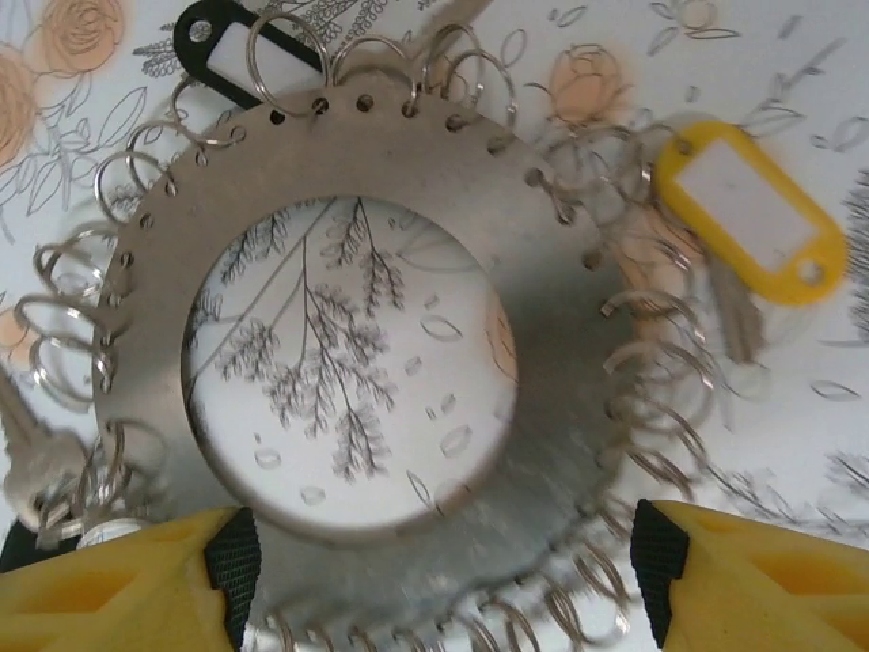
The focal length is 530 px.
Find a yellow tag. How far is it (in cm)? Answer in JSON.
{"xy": [725, 189], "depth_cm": 11.8}
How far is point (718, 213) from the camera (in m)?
0.118
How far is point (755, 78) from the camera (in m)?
0.121
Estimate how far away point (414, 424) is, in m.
0.132
